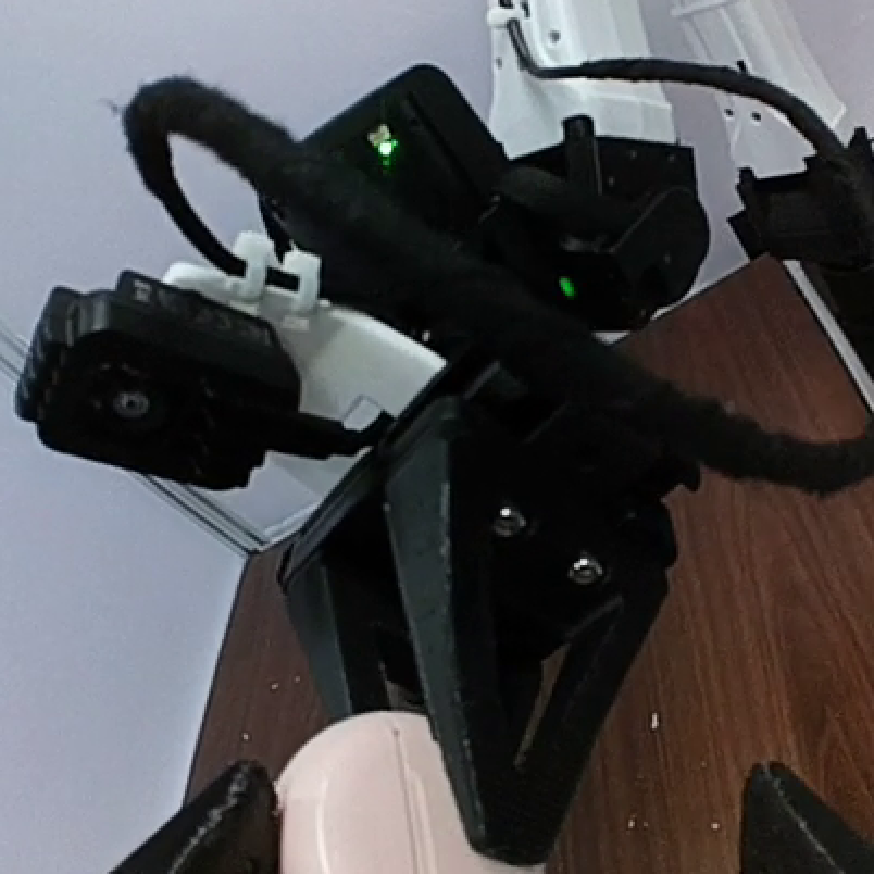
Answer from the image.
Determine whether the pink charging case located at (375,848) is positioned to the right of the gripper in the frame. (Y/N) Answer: N.
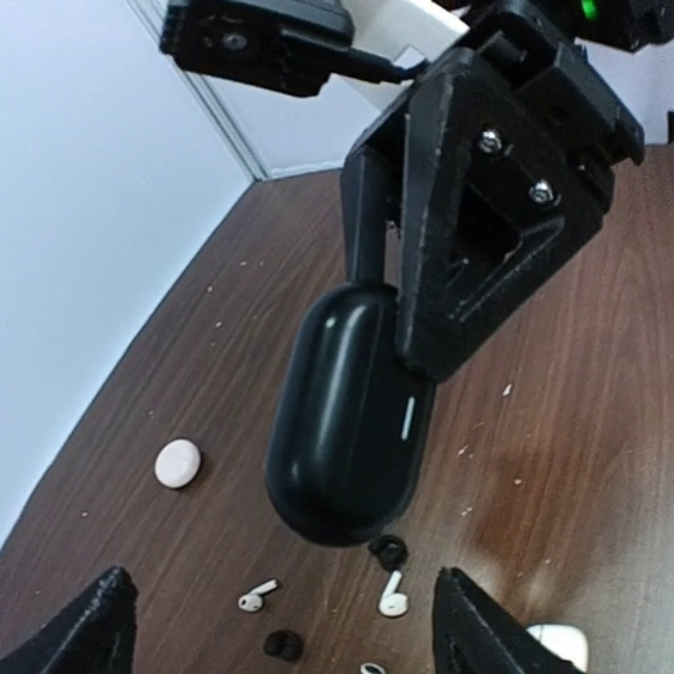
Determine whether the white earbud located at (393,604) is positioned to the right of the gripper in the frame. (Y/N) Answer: Y.
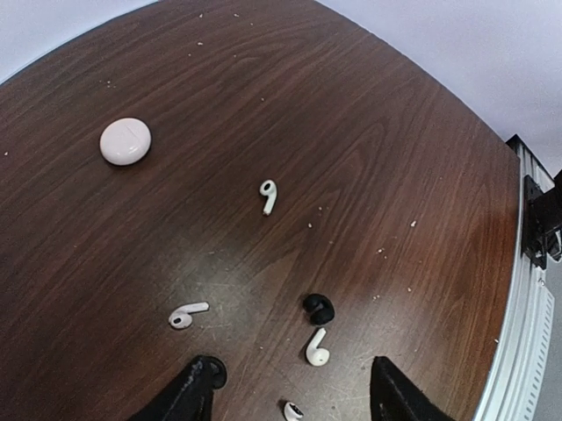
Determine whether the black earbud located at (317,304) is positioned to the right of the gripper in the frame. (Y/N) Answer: Y.
